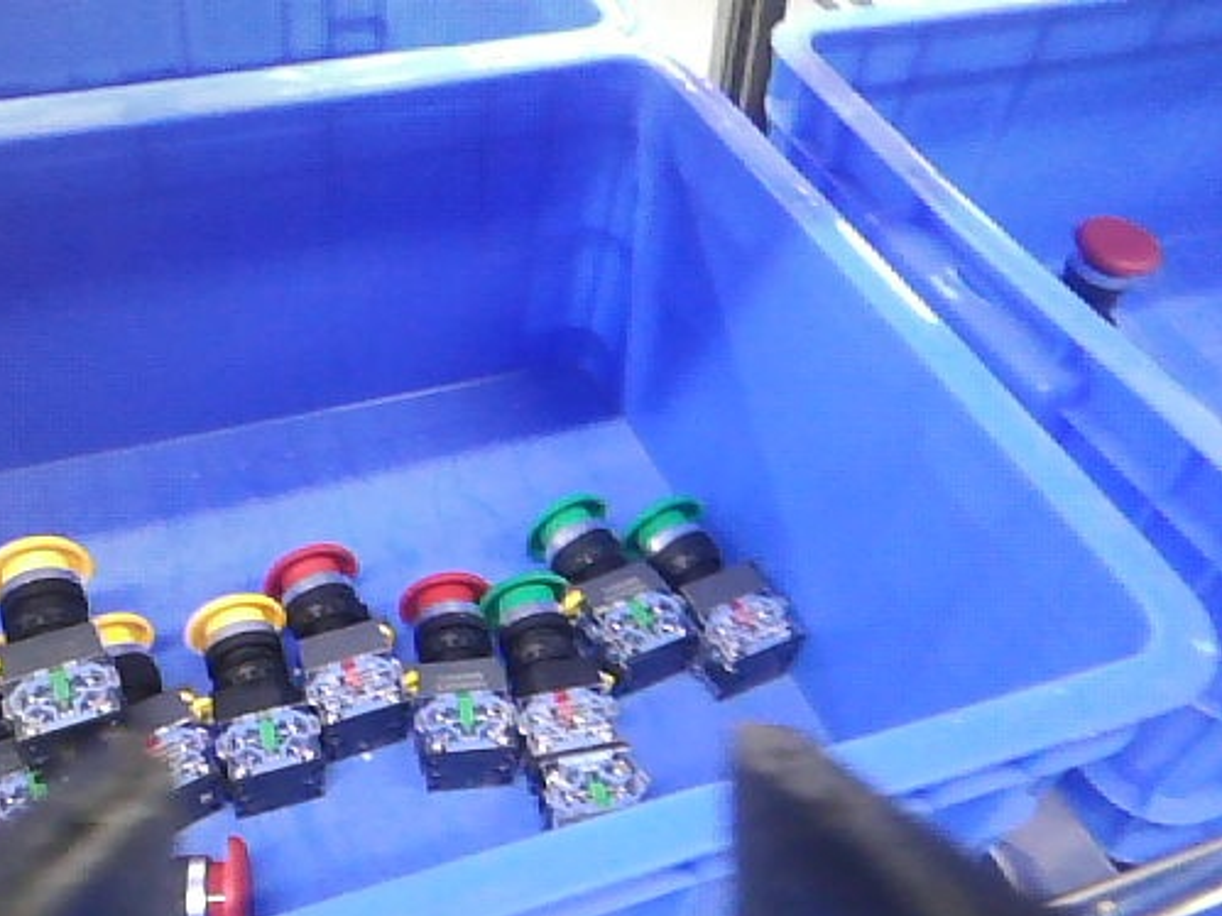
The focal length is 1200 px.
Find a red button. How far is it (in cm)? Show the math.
Pixel: (1117, 246)
Edges: (1078, 247), (1159, 247)
Size in pixels = 1159 - 1078 = 81 px
Real size ≈ 3.9 cm
Depth = focal length * real size / size in pixels = 1200 * 3.9 / 81 = 57.8 cm
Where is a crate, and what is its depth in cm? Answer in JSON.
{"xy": [204, 324], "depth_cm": 50.1}
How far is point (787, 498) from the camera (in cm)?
45.2
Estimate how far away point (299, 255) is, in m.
0.492
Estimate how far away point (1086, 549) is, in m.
0.317
